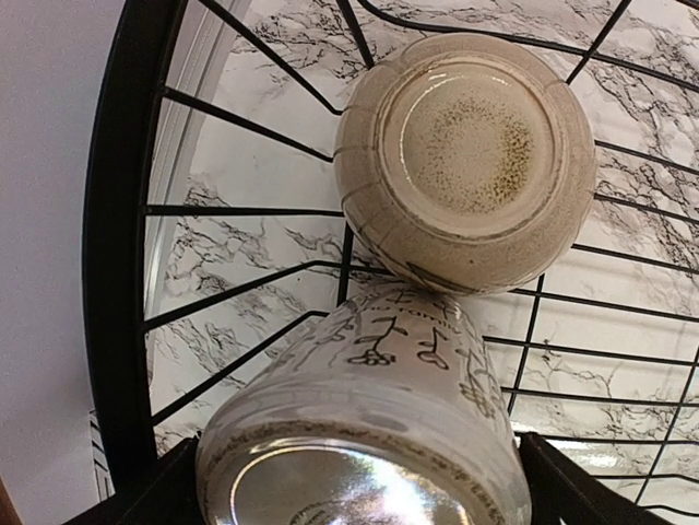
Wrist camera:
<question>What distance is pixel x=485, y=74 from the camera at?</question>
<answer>approximately 10.0 centimeters</answer>
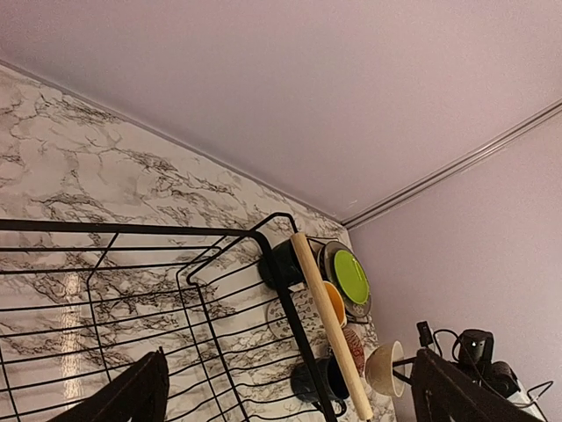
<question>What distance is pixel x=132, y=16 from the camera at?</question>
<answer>approximately 32.7 centimeters</answer>
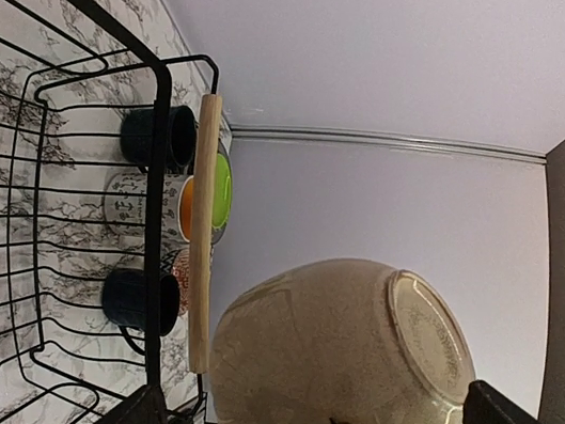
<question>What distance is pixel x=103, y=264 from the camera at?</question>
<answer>approximately 44.9 centimeters</answer>
